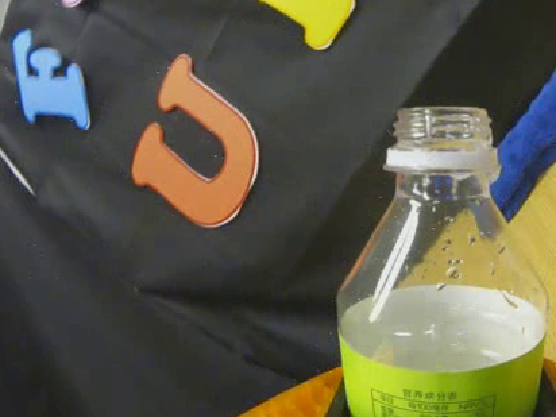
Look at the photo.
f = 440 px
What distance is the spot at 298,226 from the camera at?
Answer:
74.2 cm
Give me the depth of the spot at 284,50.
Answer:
65.5 cm
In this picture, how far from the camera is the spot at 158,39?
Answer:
75.6 cm
